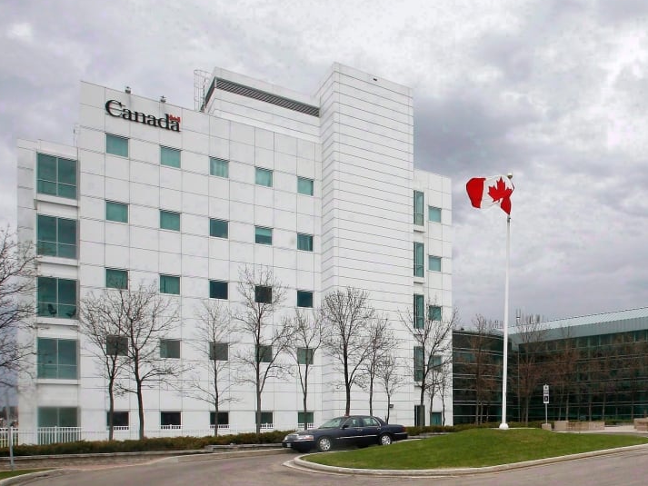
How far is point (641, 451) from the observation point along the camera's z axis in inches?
979

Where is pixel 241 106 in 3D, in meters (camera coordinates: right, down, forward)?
(-6.11, -10.06, 51.82)

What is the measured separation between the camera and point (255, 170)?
50.7 m

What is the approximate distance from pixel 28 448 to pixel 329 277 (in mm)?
26049

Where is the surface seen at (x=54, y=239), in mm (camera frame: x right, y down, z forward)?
(-16266, -220, 42147)

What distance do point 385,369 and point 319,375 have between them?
4.98 meters

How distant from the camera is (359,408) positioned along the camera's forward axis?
51294mm

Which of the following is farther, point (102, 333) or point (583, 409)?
point (583, 409)

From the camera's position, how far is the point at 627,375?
6847 centimetres

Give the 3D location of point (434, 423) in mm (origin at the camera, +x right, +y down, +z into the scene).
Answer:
(8917, 14550, 56617)

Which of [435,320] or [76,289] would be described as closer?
[76,289]

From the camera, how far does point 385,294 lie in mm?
54118

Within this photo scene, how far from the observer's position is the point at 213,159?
1930 inches

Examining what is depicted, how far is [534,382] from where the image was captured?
66.9 meters

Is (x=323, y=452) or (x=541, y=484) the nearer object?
(x=541, y=484)

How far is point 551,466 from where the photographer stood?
67.9 feet

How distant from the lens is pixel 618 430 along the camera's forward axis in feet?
175

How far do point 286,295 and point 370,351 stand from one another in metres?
7.20

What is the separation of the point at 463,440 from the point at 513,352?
56.0 meters

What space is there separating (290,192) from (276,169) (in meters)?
1.98

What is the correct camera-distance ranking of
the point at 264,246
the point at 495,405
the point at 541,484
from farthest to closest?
the point at 495,405 > the point at 264,246 > the point at 541,484

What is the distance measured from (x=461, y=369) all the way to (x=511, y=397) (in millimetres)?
12694

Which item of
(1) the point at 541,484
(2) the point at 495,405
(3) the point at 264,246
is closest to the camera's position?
(1) the point at 541,484
